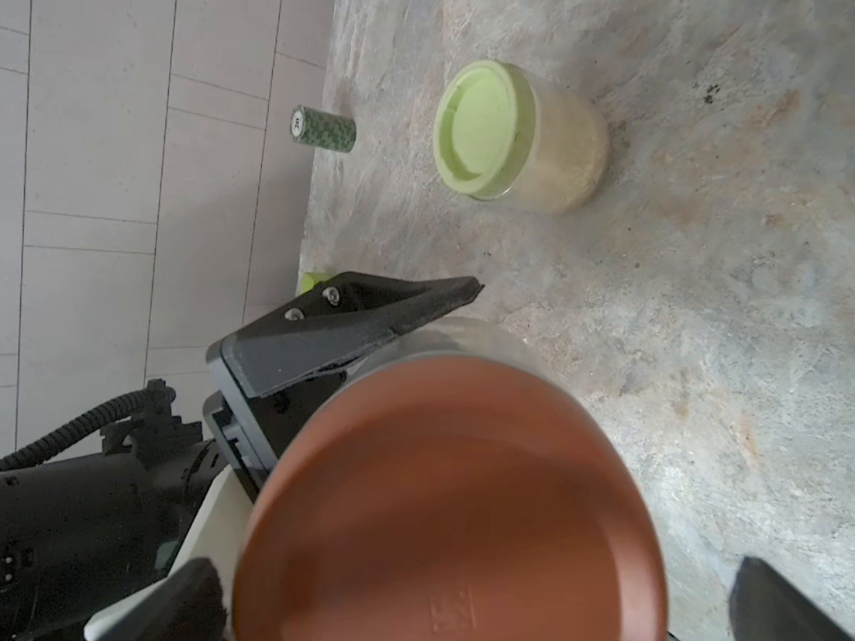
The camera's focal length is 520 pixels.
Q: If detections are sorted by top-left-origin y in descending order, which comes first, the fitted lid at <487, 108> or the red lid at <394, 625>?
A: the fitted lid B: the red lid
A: B
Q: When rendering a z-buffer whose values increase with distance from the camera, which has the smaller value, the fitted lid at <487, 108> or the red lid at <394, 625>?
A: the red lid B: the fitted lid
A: A
